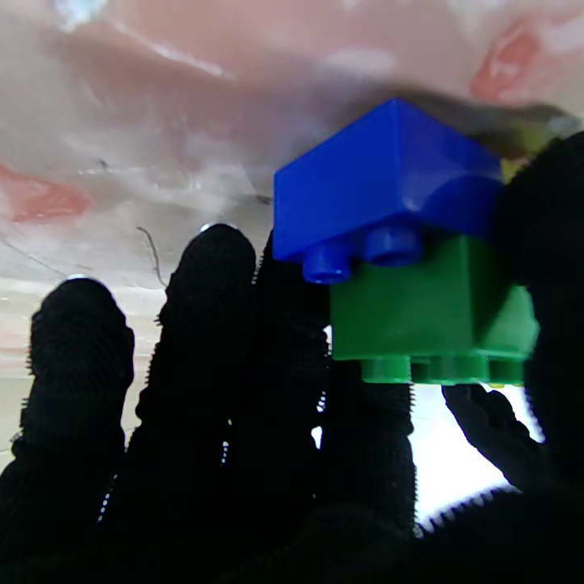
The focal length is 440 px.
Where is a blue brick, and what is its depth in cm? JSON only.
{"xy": [399, 179], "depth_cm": 6.9}
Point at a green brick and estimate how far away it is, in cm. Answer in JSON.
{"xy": [435, 325], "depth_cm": 7.9}
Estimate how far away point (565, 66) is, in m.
0.070
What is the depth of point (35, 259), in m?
0.139
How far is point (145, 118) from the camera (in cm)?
7.9
